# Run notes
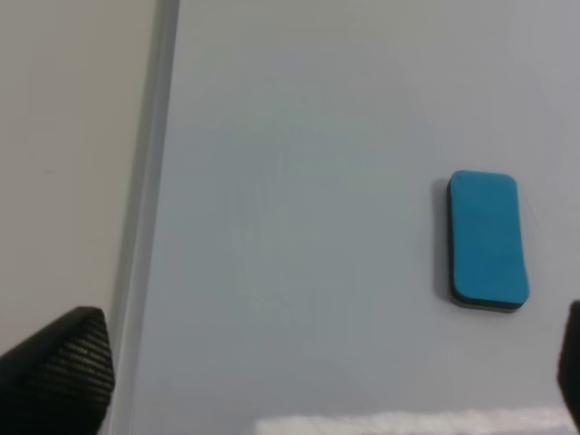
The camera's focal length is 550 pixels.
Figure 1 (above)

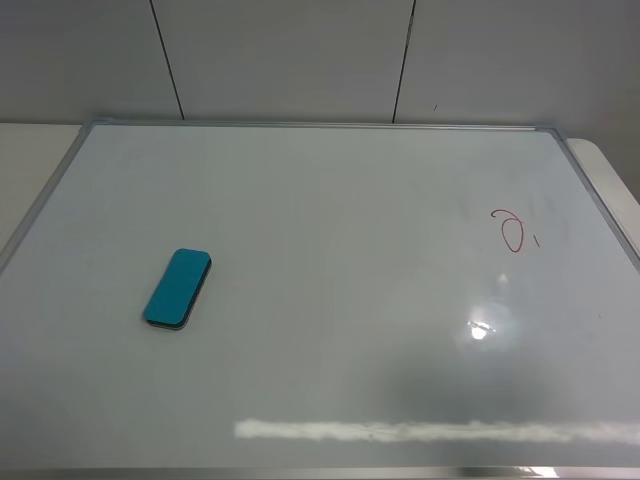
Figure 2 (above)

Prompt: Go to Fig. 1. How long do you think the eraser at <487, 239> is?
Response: It's about 10.9cm long.

